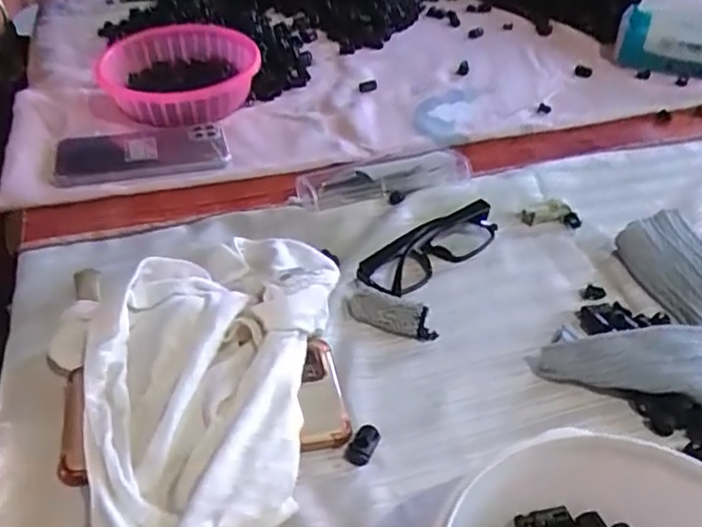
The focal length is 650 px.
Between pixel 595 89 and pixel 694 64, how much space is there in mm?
111

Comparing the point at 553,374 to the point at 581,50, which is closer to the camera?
the point at 553,374

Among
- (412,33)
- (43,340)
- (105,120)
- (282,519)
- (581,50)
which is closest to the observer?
(282,519)

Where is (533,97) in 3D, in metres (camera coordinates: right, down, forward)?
(0.220, -0.201, 0.800)

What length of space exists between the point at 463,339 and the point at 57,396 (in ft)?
0.910

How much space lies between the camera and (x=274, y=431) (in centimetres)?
35.1

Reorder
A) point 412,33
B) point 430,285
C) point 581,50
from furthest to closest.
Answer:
point 412,33
point 581,50
point 430,285

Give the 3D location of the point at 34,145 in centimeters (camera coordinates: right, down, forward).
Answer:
(-31.1, -11.5, 62.2)

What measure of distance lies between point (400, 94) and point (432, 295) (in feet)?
1.370

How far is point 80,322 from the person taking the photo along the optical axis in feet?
1.416

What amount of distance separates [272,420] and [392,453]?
0.081 metres

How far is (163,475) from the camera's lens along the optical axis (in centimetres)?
34.0

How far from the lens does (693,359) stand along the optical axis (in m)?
0.412

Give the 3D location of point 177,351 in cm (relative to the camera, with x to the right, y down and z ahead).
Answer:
(-11.0, 5.6, 40.7)

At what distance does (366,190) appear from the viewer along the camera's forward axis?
589mm

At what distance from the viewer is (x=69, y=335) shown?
430mm

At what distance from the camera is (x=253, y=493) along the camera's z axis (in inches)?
12.85

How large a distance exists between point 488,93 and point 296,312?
1.630 ft

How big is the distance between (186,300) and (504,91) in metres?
0.516

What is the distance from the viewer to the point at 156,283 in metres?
0.445

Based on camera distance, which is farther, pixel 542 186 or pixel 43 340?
pixel 542 186

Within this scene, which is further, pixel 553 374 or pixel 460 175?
pixel 460 175

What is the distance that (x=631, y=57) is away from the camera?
0.819 metres
